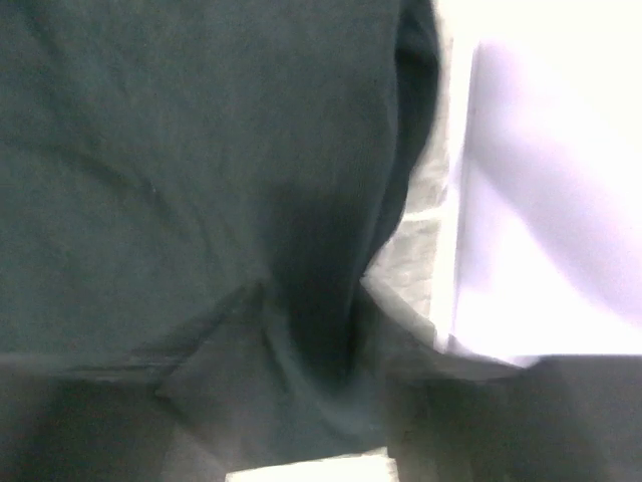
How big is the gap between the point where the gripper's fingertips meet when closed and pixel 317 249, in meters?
0.036

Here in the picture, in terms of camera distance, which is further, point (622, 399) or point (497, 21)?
point (497, 21)

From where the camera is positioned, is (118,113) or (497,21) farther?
(497,21)

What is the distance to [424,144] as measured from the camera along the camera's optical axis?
202mm

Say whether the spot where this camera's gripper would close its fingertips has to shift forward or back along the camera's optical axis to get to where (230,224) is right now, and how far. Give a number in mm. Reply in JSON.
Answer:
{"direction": "forward", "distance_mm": 36}

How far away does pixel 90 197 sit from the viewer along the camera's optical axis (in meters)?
0.178

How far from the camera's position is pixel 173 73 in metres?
0.168

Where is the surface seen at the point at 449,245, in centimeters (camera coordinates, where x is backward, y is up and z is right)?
(-23.1, -0.4, 7.1)

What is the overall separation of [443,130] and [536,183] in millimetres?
56

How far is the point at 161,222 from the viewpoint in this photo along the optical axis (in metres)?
0.185

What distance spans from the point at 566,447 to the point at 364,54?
17.3 centimetres

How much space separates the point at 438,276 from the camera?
0.777ft

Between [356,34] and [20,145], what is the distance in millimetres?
153

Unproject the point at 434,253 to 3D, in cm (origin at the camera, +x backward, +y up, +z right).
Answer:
(-23.1, -0.9, 6.2)

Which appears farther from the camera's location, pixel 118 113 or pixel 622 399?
pixel 118 113

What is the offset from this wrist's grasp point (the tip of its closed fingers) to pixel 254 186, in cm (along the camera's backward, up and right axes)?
(-3.1, 4.2, -2.9)

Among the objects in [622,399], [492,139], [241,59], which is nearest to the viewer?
[622,399]

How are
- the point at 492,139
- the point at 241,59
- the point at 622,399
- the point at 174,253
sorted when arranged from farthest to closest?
the point at 492,139, the point at 174,253, the point at 241,59, the point at 622,399

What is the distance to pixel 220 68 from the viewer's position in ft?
0.552

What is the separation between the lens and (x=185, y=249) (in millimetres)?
189

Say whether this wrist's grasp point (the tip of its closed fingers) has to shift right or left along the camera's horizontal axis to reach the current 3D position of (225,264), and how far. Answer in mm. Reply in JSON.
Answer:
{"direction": "left", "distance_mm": 45}

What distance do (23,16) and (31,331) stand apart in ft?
0.464

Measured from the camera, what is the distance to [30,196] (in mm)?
173

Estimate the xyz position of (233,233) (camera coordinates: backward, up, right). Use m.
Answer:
(-0.186, 0.003, -0.045)

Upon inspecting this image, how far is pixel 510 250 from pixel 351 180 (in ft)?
0.347

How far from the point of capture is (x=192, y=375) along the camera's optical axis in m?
0.062

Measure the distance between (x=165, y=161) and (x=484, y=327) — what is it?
201mm
